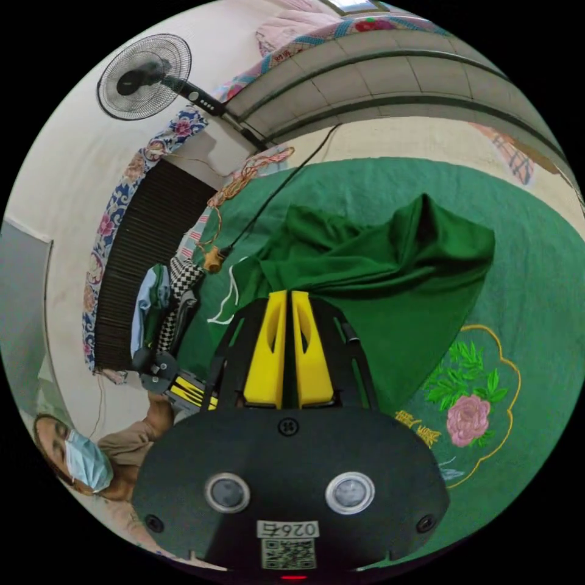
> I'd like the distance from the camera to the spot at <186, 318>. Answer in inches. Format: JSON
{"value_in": 24.1}
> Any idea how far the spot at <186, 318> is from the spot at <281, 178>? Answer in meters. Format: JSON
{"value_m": 0.624}
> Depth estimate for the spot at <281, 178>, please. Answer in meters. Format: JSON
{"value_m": 0.473}
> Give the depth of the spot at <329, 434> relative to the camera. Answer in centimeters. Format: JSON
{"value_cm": 4.2}
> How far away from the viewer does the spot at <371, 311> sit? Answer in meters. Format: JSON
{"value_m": 0.235}
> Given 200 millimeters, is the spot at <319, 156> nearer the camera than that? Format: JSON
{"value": false}
